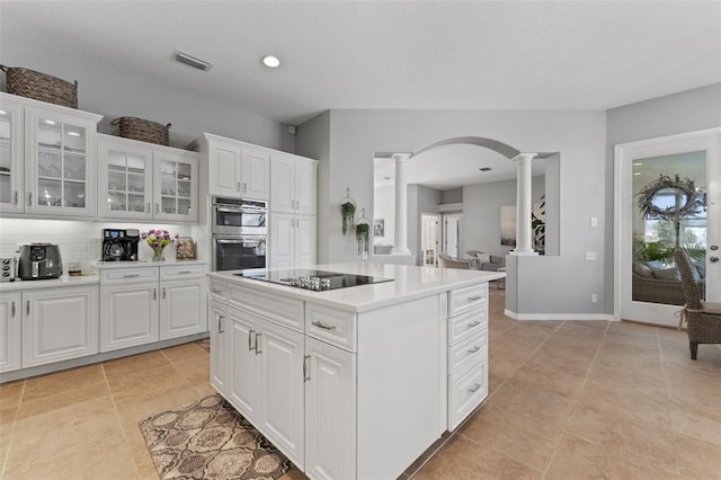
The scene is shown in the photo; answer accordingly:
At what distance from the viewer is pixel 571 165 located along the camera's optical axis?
423cm

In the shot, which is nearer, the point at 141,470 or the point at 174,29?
the point at 141,470

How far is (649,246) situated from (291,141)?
16.8 feet

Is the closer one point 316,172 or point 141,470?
point 141,470

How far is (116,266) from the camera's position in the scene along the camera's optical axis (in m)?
2.77

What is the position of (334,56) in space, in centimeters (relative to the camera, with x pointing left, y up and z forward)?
(26, 178, 300)

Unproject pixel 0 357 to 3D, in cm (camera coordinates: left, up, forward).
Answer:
(267, -87, 229)

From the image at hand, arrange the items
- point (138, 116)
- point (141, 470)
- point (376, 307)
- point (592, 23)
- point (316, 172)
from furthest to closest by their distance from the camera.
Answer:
point (316, 172)
point (138, 116)
point (592, 23)
point (141, 470)
point (376, 307)

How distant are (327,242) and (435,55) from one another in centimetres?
251

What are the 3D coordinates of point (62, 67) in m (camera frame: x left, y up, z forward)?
(2.83, 1.64, 2.93)

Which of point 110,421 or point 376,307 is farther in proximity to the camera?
point 110,421

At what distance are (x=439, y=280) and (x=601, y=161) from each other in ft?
13.2

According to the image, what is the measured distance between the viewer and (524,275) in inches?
169

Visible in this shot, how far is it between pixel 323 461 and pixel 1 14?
3.93 metres

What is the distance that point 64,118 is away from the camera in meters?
2.64

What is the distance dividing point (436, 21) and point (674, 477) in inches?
125

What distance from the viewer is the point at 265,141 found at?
14.6 feet

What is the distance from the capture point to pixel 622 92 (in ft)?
12.1

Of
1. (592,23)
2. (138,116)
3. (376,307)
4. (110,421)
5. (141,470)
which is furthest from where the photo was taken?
(138,116)

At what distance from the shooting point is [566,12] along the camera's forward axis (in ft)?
7.82

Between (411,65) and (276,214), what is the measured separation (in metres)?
2.28

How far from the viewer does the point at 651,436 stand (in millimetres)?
1728

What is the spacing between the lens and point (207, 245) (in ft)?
10.9
